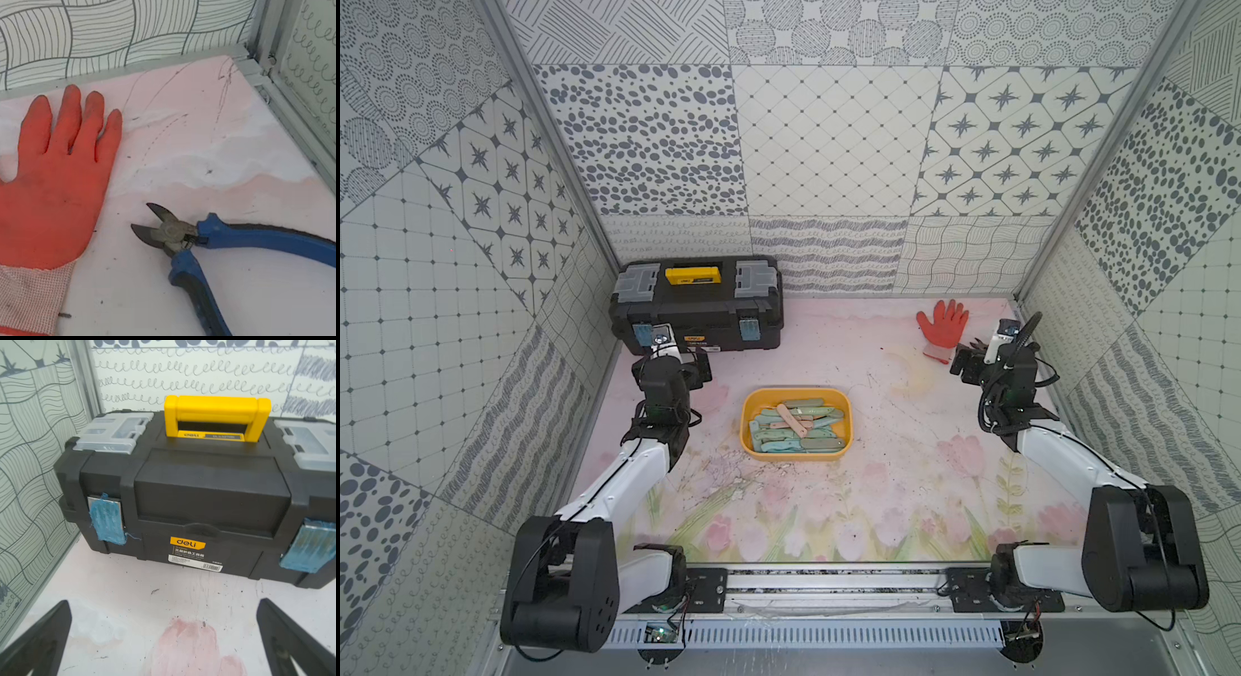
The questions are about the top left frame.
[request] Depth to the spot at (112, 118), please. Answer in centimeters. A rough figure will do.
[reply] 37 cm
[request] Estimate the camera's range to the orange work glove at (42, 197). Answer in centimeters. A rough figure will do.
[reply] 31 cm
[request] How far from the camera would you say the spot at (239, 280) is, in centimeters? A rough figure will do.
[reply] 31 cm
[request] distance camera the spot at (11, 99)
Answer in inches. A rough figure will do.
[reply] 16 in
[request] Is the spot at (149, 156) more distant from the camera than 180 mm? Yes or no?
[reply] yes
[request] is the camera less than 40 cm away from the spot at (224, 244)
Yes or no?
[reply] yes
